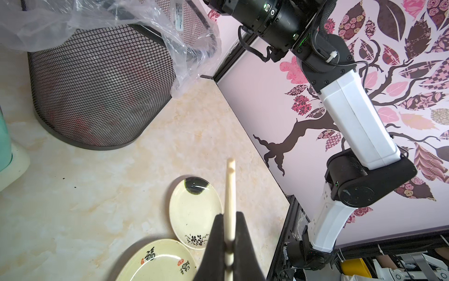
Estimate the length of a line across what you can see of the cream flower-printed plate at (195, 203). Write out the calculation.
Real size ≈ 14.6 cm
Edge pixels: (179, 240), (207, 182)
Size in the image = √((207 − 179)² + (240 − 182)²) = 64 px
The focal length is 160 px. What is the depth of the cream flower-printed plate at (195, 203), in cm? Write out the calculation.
Depth = focal length × real size / size in the image = 160 × 14.6 / 64 = 36.5 cm
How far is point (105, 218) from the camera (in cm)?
26.5
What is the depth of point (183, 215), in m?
0.357
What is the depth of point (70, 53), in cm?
16.9
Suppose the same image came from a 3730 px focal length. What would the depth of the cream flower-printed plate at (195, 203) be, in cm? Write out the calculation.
Depth = focal length × real size / size in the image = 3730 × 14.6 / 64 = 850.9 cm
